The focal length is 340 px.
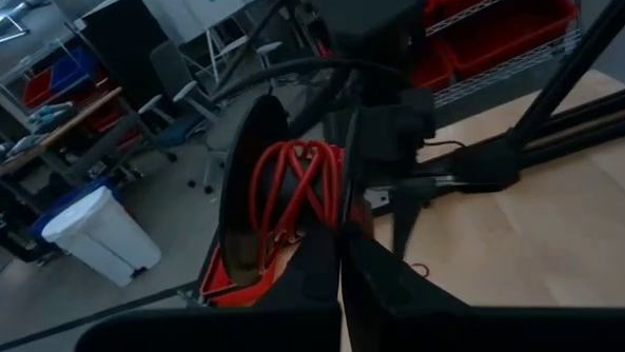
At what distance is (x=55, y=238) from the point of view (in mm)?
2050

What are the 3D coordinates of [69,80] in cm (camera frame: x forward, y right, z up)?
(413.7, -297.0, 116.2)

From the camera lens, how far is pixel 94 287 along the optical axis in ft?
8.553

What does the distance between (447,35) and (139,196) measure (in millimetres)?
3401

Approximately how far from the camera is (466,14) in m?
1.563

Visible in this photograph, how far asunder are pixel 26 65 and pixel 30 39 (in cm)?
35.6

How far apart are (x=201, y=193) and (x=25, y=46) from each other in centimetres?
337.3

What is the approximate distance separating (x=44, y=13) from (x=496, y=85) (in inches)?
202.54

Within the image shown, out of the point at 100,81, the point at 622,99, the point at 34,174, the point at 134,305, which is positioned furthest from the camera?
the point at 100,81

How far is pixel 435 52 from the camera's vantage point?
5.755ft

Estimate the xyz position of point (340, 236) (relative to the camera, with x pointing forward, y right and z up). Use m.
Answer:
(0.094, 0.008, -0.017)

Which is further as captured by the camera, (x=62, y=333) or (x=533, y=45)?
(x=62, y=333)

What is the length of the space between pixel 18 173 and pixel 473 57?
377.7cm

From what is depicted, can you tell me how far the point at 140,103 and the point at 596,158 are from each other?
4.094 m

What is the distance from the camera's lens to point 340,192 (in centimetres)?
11.0

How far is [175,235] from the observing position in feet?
8.644

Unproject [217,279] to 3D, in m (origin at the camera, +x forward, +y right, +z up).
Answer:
(0.577, -0.161, -0.177)

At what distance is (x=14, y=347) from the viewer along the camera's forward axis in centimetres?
246.2

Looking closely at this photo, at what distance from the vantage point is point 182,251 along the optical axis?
2401mm

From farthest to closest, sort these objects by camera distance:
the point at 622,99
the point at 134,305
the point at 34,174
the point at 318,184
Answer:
the point at 34,174
the point at 134,305
the point at 622,99
the point at 318,184

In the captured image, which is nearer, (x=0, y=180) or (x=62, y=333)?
(x=62, y=333)

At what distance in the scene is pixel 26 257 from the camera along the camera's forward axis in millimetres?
3337
